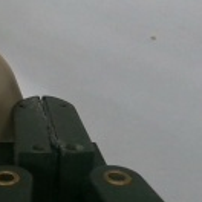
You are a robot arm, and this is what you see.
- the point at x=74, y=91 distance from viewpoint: 6.6 inches.
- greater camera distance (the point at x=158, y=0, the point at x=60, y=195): The point at x=158, y=0.
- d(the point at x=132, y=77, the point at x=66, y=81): 1.3 inches.
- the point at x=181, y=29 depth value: 7.3 inches.
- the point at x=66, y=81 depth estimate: 6.7 inches.
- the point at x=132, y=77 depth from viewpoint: 6.8 inches.
